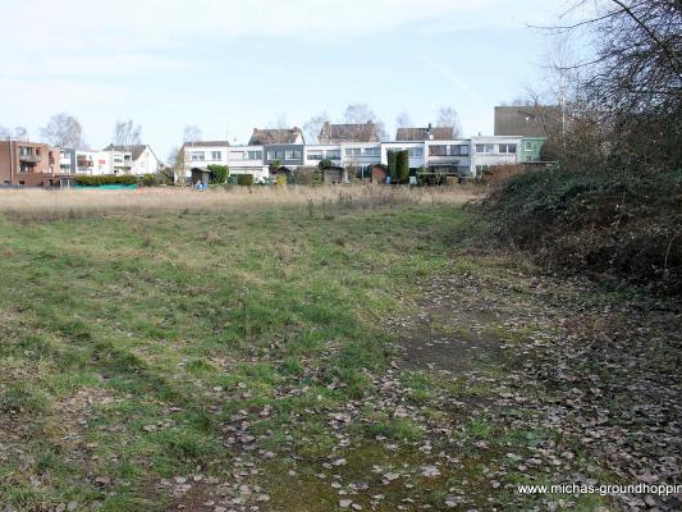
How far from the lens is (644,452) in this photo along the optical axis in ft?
16.1

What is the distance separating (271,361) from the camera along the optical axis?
7162 mm

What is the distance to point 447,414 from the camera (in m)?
5.77

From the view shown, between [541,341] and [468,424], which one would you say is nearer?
[468,424]

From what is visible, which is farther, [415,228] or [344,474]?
[415,228]

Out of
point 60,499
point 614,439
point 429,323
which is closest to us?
point 60,499

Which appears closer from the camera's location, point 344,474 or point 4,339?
point 344,474

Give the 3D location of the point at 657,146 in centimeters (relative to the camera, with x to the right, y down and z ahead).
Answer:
(609, -211, 1193)

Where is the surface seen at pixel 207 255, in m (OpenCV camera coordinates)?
(-2.87, -0.01, 13.44)

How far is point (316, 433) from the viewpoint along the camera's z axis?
17.6ft

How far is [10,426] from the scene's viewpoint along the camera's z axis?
5000 mm

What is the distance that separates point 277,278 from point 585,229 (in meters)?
6.28

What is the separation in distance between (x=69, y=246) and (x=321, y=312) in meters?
8.27

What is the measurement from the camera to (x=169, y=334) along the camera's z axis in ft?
25.8

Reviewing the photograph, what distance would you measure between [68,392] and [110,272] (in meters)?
6.01

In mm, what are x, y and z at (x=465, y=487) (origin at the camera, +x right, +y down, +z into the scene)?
(895, 1664, 4474)

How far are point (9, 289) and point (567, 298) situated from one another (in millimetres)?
8902

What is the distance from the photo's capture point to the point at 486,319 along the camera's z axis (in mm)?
9156

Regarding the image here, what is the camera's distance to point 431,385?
649cm

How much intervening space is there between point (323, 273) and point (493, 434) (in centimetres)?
677

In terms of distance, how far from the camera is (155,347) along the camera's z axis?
7.33m

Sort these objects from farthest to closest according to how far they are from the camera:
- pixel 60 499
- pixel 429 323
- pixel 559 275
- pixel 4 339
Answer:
pixel 559 275 > pixel 429 323 > pixel 4 339 > pixel 60 499

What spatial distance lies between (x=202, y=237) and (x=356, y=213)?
827 centimetres
